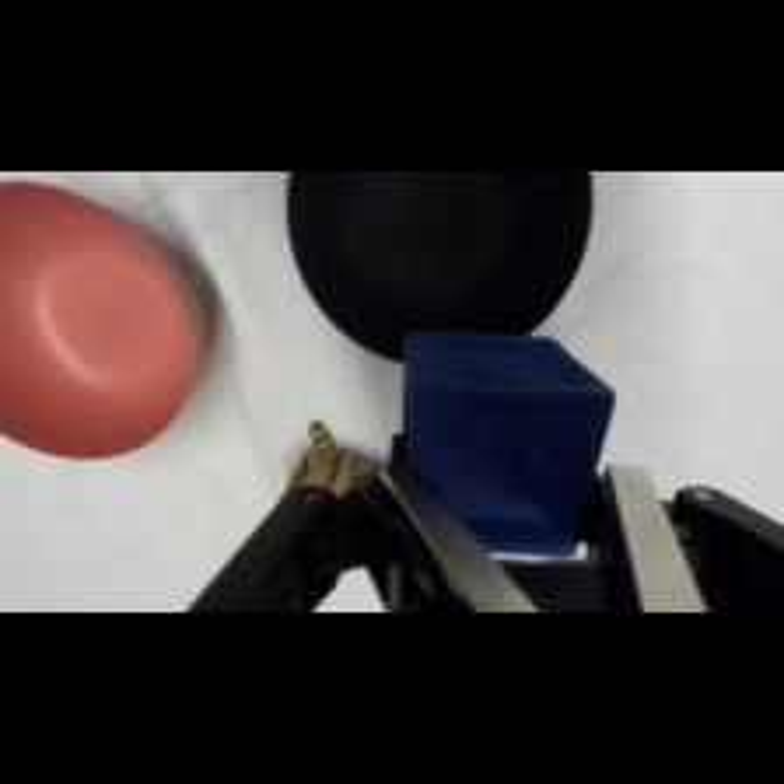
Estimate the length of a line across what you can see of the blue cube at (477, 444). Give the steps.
Real size ≈ 5.1 cm
Edges: (411, 442), (599, 449)
Size in pixels = √((599 − 411)² + (449 − 442)²) = 188 px
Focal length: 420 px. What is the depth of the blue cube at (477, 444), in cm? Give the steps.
Depth = focal length × real size / size in pixels = 420 × 5.1 / 188 = 11.4 cm
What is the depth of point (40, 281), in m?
0.308
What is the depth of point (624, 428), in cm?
34.5
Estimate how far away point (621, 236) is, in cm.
30.2
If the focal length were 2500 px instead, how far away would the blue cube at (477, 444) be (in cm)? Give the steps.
Depth = focal length × real size / size in pixels = 2500 × 5.1 / 188 = 67.8 cm
